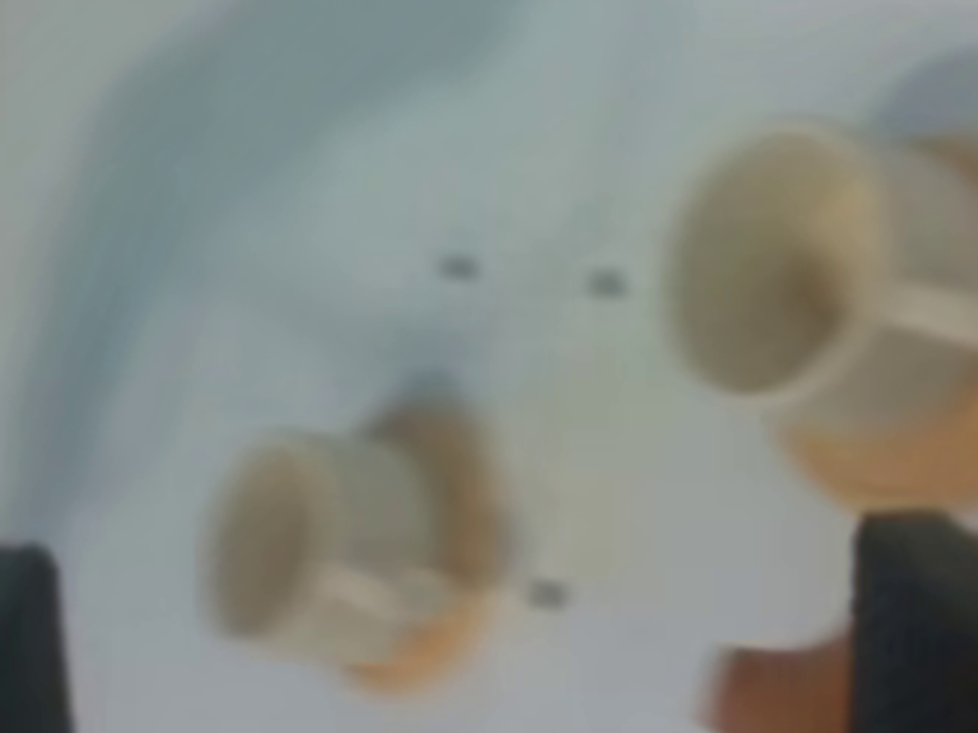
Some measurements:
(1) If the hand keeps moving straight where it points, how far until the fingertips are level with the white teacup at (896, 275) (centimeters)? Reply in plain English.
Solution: The approach-axis offset between the TCP and the white teacup at (896, 275) is 16.5 centimeters.
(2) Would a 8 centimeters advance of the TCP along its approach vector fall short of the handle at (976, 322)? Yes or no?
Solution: Yes.
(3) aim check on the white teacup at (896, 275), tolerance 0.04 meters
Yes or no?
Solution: No.
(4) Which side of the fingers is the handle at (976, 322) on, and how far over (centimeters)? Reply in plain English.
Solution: The lateral offset of the handle at (976, 322) from the gripper fingertips is 9.9 centimeters to the right.
